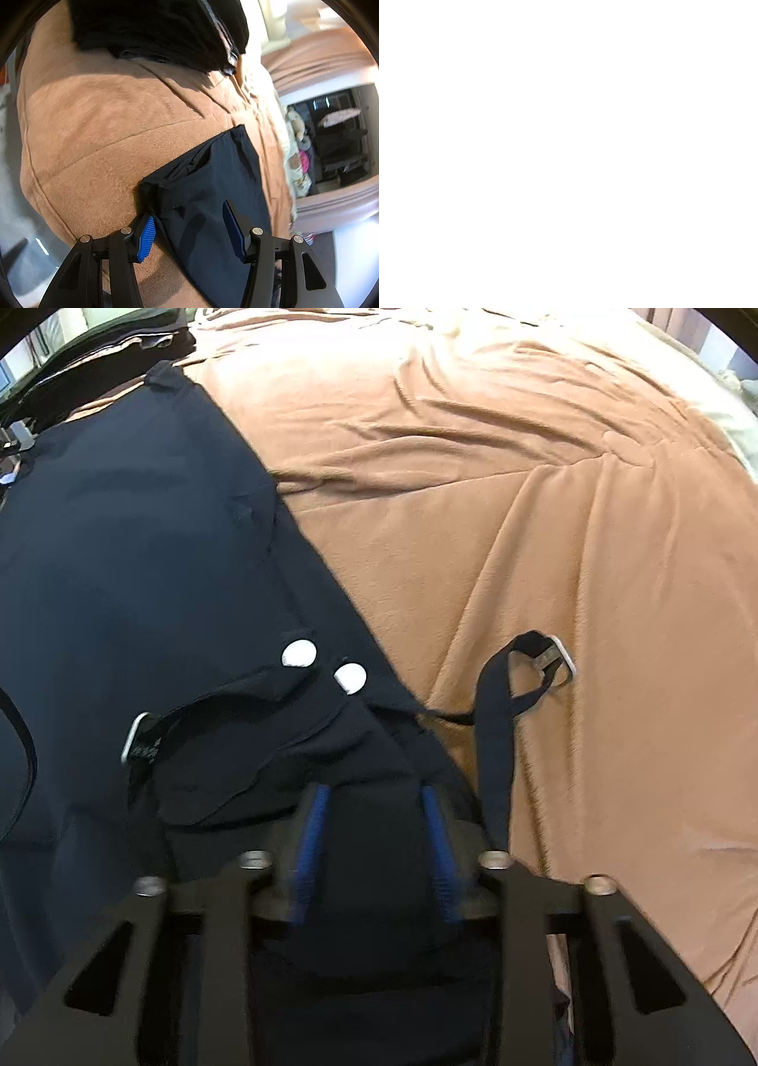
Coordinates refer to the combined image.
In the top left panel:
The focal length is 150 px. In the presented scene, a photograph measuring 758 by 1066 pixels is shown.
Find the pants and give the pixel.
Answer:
[213,189]

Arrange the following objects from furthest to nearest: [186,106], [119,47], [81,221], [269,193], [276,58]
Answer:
[276,58]
[269,193]
[186,106]
[119,47]
[81,221]

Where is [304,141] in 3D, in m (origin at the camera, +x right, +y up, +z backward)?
(1.393, 0.286, -1.363)

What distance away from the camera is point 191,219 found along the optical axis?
134 mm

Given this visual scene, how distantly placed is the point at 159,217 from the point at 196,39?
0.597 ft

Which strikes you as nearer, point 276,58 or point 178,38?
point 178,38

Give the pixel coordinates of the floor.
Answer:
(14,201)

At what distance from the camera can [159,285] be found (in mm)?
97

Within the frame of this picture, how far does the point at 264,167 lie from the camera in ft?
1.535

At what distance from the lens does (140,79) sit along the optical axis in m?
0.126

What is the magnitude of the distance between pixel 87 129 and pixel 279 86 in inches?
65.67

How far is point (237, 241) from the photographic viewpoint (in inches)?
2.81

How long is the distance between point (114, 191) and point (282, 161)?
1047mm

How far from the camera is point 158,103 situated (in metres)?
0.142

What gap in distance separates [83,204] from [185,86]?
195 mm

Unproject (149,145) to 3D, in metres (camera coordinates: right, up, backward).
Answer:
(-0.035, 0.016, -0.124)

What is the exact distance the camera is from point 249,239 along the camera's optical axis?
0.068 meters

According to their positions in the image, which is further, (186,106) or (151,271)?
(186,106)

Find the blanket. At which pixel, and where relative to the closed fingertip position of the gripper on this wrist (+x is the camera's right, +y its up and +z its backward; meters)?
(106, 130), offset (-0.062, 0.060, 0.036)

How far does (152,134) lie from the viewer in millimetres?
128
